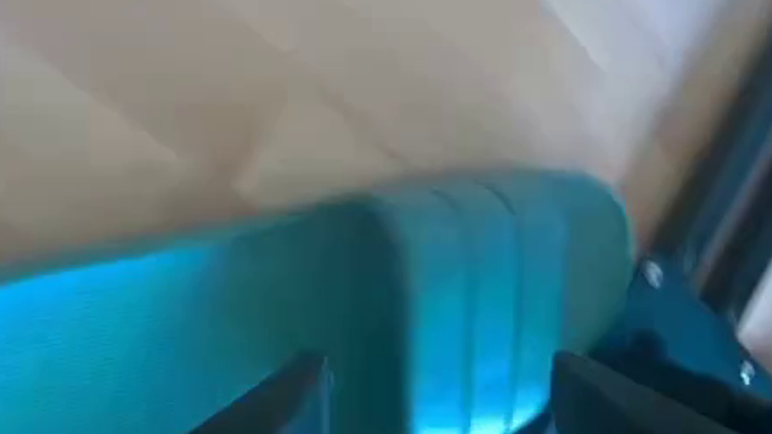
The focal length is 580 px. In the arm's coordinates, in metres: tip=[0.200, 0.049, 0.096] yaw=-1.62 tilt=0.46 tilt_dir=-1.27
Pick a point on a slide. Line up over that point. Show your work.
Slide: pixel (363, 343)
Spot straight below the gripper: (312, 277)
Offset right in the picture ~ 0.013 m
Offset up in the picture ~ -0.021 m
Picture right, in the arm's axes = (cos(yaw), sin(yaw)) = (cos(-1.62), sin(-1.62)) = (-0.049, -0.999)
Picture up, in the arm's axes = (-sin(yaw), cos(yaw)) = (0.999, -0.049)
Move = offset right * picture right + offset up * picture up = 0.013 * (-0.049, -0.999) + (-0.021) * (0.999, -0.049) = (-0.022, -0.012) m
Goal = tip + move = (0.200, 0.049) + (-0.022, -0.012) = (0.178, 0.037) m
Length of the move = sqrt((-0.022)**2 + (-0.012)**2) = 0.025 m
Lined up before moving (within 0.02 m)? 0.025 >= 0.02, so no
